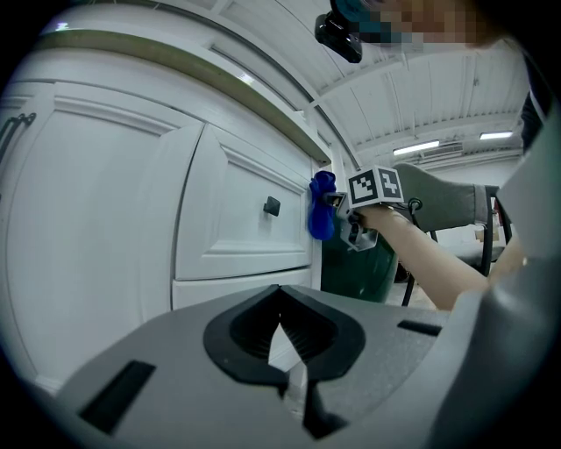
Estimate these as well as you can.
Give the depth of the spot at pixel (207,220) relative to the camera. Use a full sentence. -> From the viewpoint of this photo, the spot at pixel (207,220) is 16.1 cm away.
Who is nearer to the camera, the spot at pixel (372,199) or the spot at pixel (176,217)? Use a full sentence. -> Between the spot at pixel (176,217) and the spot at pixel (372,199), the nearer to the camera turns out to be the spot at pixel (176,217).
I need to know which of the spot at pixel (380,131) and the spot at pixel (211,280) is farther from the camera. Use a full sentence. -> Of the spot at pixel (380,131) and the spot at pixel (211,280), the camera is farther from the spot at pixel (380,131).
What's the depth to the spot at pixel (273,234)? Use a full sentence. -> The camera is separated from the spot at pixel (273,234) by 25.3 cm.
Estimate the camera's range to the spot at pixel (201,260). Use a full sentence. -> The range from the camera to the spot at pixel (201,260) is 14.9 cm.
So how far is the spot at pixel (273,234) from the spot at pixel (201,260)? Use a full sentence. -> The Euclidean distance from the spot at pixel (273,234) to the spot at pixel (201,260) measures 13.9 cm.
